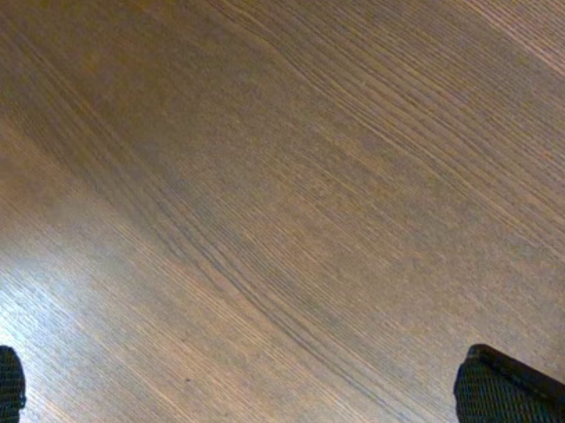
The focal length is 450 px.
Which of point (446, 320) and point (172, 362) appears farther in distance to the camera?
point (172, 362)

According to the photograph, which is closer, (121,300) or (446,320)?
(446,320)

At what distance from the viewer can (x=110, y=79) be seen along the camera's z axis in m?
0.361

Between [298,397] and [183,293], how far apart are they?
122mm

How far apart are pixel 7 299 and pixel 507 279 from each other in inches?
16.06

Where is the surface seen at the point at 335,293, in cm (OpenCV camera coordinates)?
(4.0, 6.3, 34.8)

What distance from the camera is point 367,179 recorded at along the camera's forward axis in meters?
0.343

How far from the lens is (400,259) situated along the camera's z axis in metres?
0.342

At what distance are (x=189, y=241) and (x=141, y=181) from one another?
2.47 inches

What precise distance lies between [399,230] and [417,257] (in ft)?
0.079

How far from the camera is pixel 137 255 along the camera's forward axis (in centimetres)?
36.4

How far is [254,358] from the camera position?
0.357 meters

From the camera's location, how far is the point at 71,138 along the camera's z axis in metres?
0.366

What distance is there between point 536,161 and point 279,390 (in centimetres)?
25.6

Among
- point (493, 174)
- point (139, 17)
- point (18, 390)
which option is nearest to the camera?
point (18, 390)

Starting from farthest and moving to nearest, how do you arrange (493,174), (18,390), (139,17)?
(139,17)
(493,174)
(18,390)

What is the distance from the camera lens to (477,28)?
1.084ft

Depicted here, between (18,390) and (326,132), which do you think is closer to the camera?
(18,390)

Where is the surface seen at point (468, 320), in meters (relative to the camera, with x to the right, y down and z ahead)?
(0.135, 0.080, 0.339)

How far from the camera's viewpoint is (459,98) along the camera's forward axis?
334 millimetres

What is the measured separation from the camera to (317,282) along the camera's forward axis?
0.350 metres

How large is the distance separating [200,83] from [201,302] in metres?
0.175

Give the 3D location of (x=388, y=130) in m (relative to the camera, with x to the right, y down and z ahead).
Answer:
(0.078, -0.060, 0.339)
